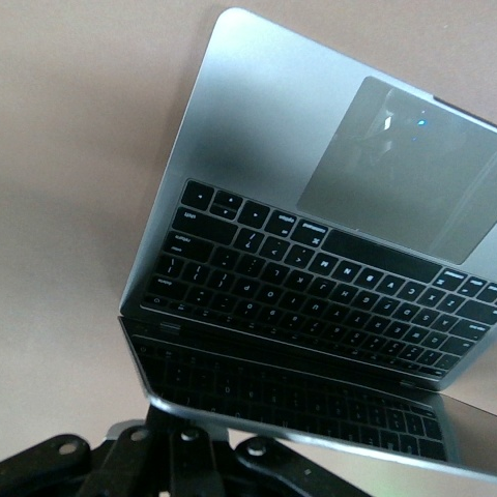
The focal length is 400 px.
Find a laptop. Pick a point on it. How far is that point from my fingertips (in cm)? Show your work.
Where the fingertips would meet: pixel (173, 404), depth: about 16.4 cm
Laptop: pixel (330, 264), depth: about 27.8 cm
Ahead = object depth - fingertip depth = 27.8 - 16.4 = 11.4 cm
Right of the fingertips: about 10.2 cm
Down from the fingertips: about -5.4 cm
Straight-line distance = sqrt(ahead^2 + right^2 + down^2) = sqrt(11.4^2 + 10.2^2 + (-5.4)^2) = 16.2 cm
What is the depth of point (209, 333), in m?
0.307
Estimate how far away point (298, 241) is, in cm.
26.6
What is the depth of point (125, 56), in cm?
20.8
